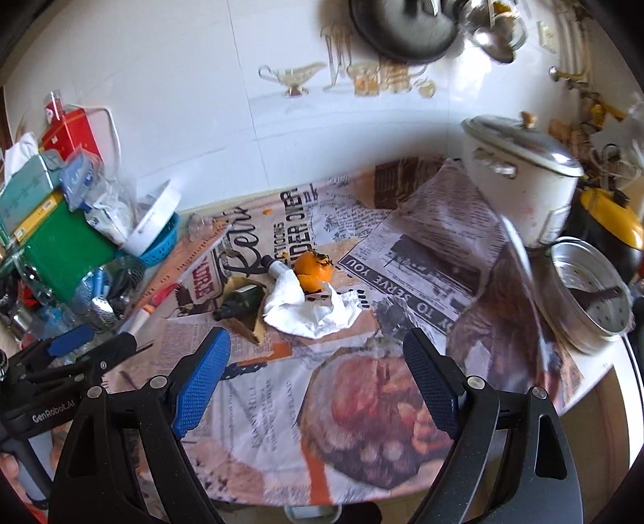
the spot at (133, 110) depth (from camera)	34.8cm
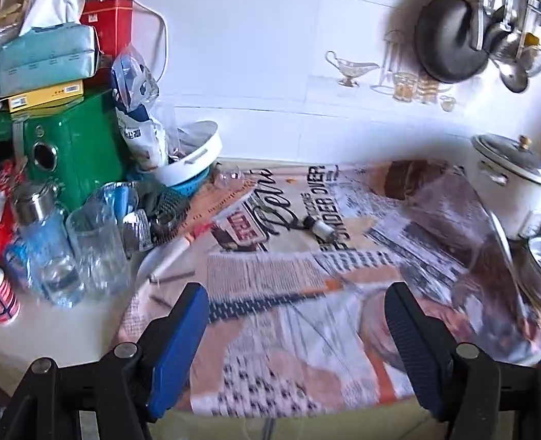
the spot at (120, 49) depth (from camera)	51.9cm
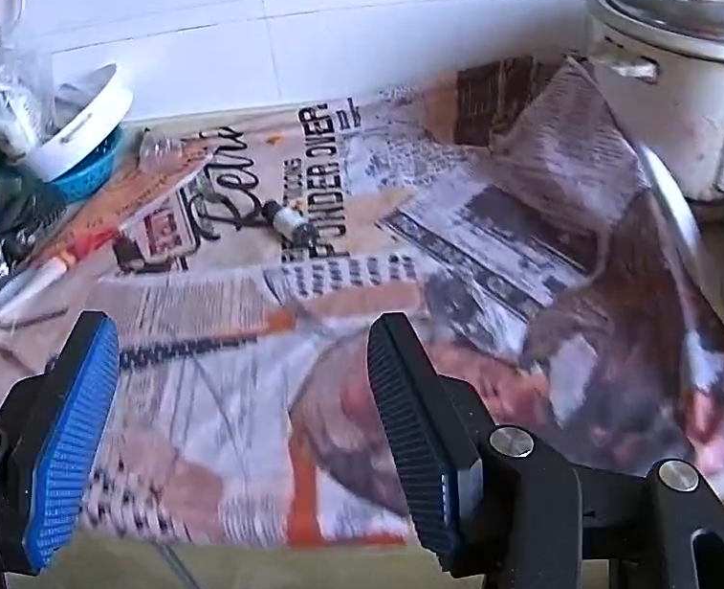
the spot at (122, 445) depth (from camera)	41.9cm
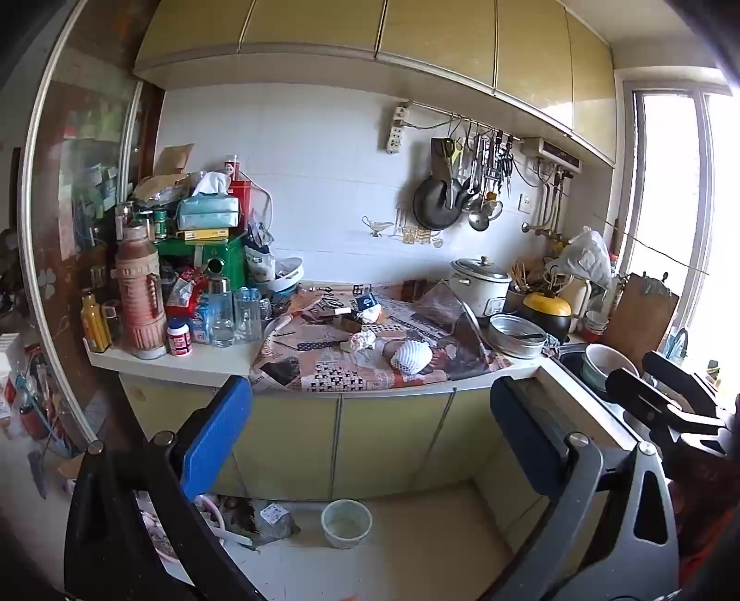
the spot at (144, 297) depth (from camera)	50.4cm
